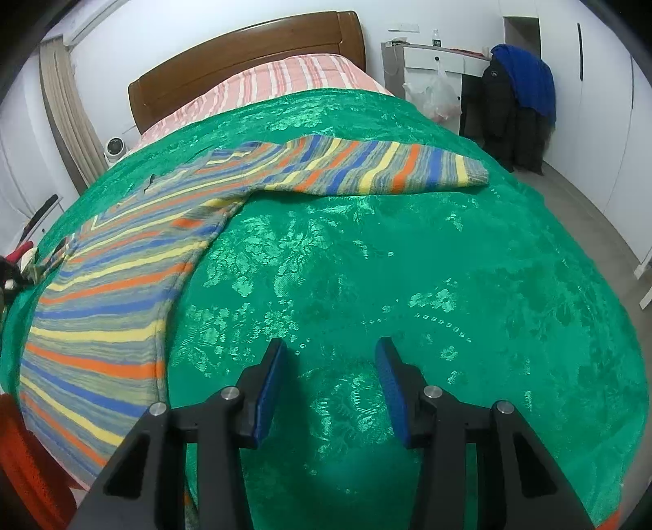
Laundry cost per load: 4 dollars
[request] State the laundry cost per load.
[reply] The laundry cost is 4 dollars per load.
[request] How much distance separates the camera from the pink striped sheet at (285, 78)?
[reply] The pink striped sheet at (285, 78) sits 105 centimeters from the camera.
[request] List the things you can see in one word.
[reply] Bed, bedspread, shirt, headboard, gripper, chair, cabinets, curtain
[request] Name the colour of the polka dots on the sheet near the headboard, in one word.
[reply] Stripes
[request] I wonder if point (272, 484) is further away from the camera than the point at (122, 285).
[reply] no
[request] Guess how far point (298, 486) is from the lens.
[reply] The distance from the camera to point (298, 486) is 9 centimeters.
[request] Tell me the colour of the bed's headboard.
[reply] The headboard is brown.
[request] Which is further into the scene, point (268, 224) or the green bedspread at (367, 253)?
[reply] For point (268, 224) versus the green bedspread at (367, 253), the deeper object is point (268, 224).
